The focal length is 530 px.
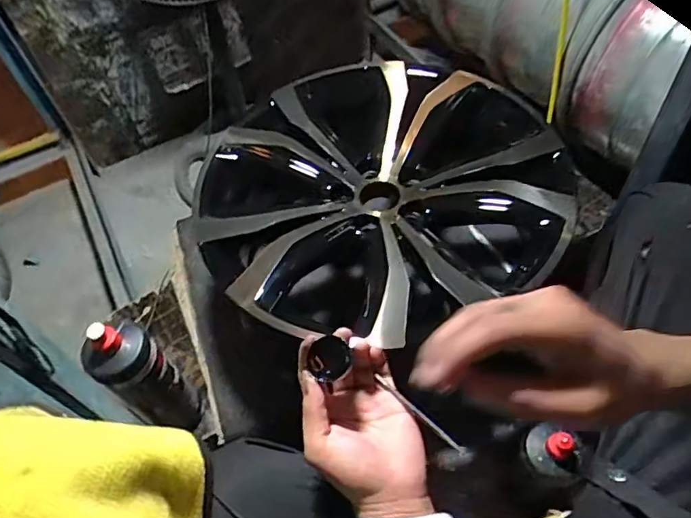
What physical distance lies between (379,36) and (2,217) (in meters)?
1.08

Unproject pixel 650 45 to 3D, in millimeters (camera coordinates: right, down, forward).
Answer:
(446, -312, 781)

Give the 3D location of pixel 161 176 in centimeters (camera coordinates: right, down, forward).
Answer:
(-47.7, -21.4, 139.0)

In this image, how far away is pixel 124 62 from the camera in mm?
1278

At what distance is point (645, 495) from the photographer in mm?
485

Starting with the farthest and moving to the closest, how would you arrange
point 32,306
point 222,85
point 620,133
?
point 222,85 > point 32,306 > point 620,133

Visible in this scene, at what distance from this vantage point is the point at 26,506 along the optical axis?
0.831 feet

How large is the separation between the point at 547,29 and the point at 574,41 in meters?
0.17

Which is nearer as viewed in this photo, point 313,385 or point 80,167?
point 313,385

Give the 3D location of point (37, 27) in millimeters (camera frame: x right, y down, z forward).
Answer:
(-652, -491, 1139)

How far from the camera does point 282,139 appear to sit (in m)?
0.83

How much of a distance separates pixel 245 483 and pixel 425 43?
1.34 meters

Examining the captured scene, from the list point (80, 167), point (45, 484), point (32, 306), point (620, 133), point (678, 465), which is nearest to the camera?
point (45, 484)

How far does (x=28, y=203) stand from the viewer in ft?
4.35

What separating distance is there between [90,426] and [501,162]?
24.78 inches

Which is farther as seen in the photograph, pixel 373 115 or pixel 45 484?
pixel 373 115

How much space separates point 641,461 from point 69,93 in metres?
1.34

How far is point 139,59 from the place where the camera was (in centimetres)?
129.5

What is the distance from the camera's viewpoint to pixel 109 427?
0.32 m

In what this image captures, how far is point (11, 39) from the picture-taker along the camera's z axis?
113.1 centimetres

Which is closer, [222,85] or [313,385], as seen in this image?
[313,385]

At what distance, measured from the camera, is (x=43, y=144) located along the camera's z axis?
1310 mm

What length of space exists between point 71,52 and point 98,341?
34.26 inches
